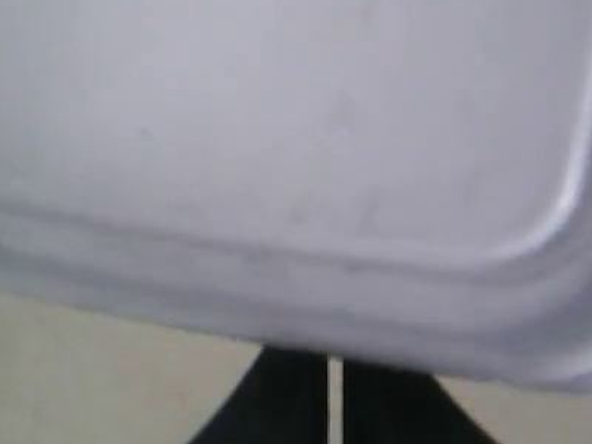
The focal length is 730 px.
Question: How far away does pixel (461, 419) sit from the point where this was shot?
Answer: 8.2 cm

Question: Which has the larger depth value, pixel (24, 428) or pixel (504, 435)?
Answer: pixel (24, 428)

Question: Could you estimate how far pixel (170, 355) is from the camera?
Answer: 17.7 cm

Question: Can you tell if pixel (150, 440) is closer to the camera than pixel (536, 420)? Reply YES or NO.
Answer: NO

